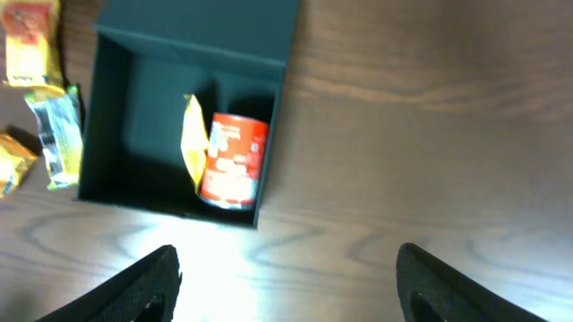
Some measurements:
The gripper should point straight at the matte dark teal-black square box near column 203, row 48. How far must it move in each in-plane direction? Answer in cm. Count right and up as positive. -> [-8.4, 5.2]
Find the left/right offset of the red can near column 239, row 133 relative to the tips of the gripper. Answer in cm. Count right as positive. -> -5.0
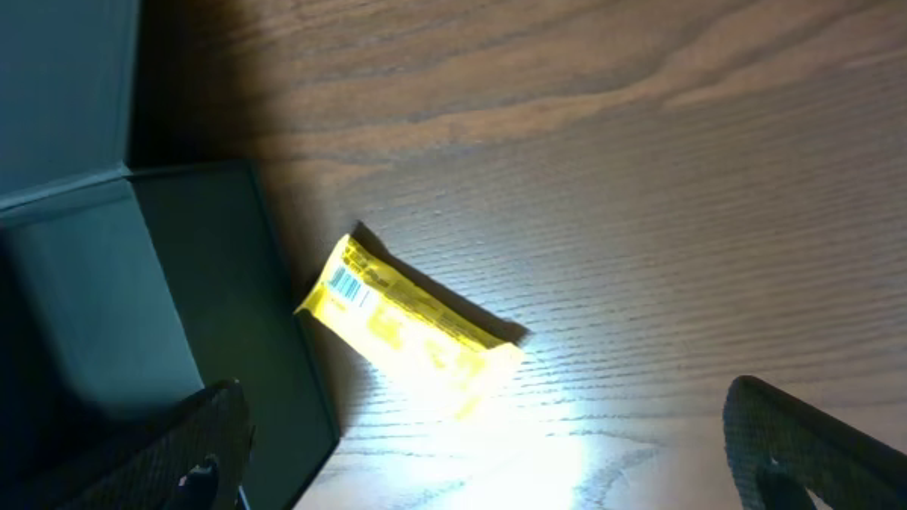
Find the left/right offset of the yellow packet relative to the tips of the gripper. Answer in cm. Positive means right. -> -2.5
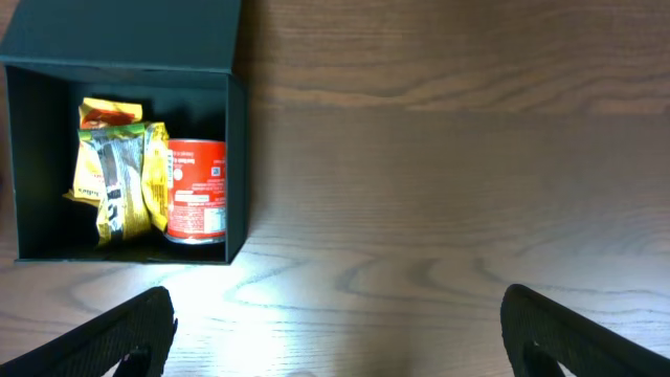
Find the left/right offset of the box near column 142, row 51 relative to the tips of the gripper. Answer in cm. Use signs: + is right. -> -16.9
